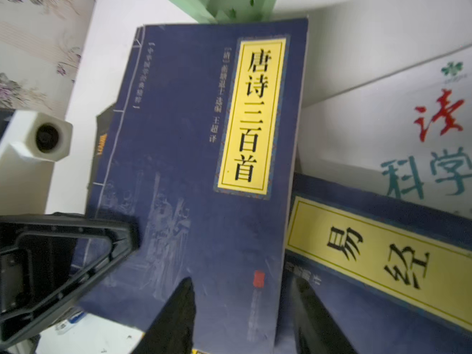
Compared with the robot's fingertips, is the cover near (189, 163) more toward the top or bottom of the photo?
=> Top
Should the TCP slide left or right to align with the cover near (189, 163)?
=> left
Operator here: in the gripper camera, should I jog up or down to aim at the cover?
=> up
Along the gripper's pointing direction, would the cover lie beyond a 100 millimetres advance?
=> Nope
